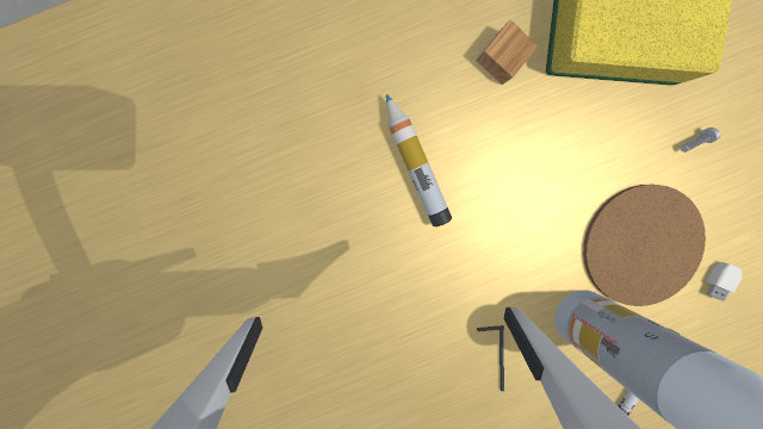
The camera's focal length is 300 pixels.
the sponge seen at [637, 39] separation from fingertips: 23.9 cm.
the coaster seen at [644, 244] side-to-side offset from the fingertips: Right by 21.3 cm.
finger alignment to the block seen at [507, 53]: Right by 8.8 cm, then up by 10.2 cm.
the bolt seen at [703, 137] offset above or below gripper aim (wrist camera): Up by 4.5 cm.
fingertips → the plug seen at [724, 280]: 30.2 cm.
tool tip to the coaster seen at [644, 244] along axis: 10.9 cm.
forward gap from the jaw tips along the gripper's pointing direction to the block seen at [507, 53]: 13.8 cm.
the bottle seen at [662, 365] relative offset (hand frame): Right by 15.3 cm, then down by 5.3 cm, then forward by 1.5 cm.
